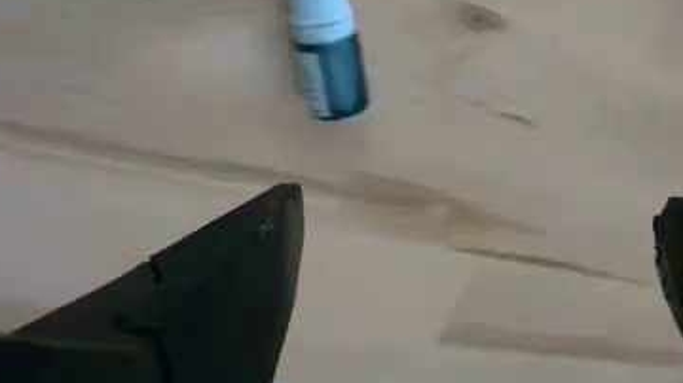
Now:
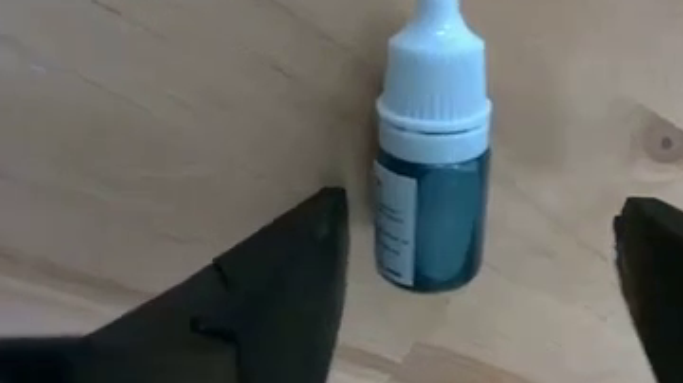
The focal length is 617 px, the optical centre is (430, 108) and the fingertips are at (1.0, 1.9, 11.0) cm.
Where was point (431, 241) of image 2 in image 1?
[335, 90]
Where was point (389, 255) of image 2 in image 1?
[312, 101]
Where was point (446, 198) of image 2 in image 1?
[337, 63]
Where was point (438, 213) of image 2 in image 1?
[334, 72]
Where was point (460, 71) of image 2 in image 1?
out of view
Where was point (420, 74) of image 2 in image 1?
out of view
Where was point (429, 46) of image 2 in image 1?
out of view
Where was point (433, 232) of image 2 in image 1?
[335, 84]
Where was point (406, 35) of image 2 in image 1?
out of view
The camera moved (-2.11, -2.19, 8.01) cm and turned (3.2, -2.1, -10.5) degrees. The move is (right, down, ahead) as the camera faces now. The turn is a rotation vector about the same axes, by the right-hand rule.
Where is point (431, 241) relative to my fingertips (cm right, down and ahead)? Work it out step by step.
Match in image 1: (335, 90)
Lens distortion: small
Corrected for the turn = (335, 90) rotated by (-3.2, 2.1, 10.5) degrees = (360, 109)
Shift in y = 109 - 241 = -132 px
Pixels from centre = 109 - 108 = 1 px
Depth = (focal length · move down - pixels from centre · move ahead) / shift = (617 · (-2.19) - 1 · 8.01) / (-132) = (-1351.23 - 8.01) / (-132) = -1359.24 / (-132) = 10.3 cm
Right of the camera = (x - centre x) · depth / focal length = (431 - 430) · 10.3 / 617 = 0.0 cm
Down from the camera = (y - centre y) · depth / focal length = (241 - 108) · 10.3 / 617 = 2.2 cm
From the fingertips = (right, down, depth) - fingertips = (0.0, 2.2, 10.3) - (1.0, 1.9, 11.0) = (-1.0, 0.3, -0.7) cm
If I closed now, would that point be between the fingertips? yes
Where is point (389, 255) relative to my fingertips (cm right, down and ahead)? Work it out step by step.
Match in image 1: (312, 101)
Lens distortion: small
Corrected for the turn = (312, 101) rotated by (-3.2, 2.1, 10.5) degrees = (335, 116)
Shift in y = 116 - 255 = -139 px
Pixels from centre = 116 - 108 = 8 px
Depth = (focal length · move down - pixels from centre · move ahead) / shift = (617 · (-2.19) - 8 · 8.01) / (-139) = (-1351.23 - 64.08) / (-139) = -1415.31 / (-139) = 10.2 cm
Right of the camera = (x - centre x) · depth / focal length = (389 - 430) · 10.2 / 617 = -0.7 cm
Down from the camera = (y - centre y) · depth / focal length = (255 - 108) · 10.2 / 617 = 2.4 cm
From the fingertips = (right, down, depth) - fingertips = (-0.7, 2.4, 10.2) - (1.0, 1.9, 11.0) = (-1.7, 0.5, -0.8) cm
If I closed now, would that point be between the fingertips? yes
